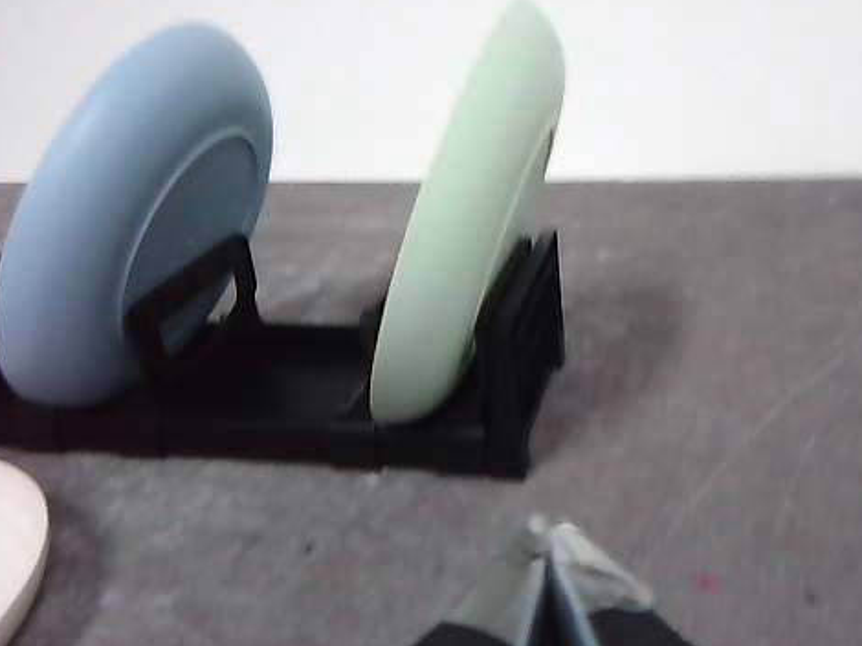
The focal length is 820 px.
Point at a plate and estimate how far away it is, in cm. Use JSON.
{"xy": [154, 169], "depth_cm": 33.7}
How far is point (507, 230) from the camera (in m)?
0.322
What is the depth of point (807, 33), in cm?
68.6
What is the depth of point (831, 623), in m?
0.289
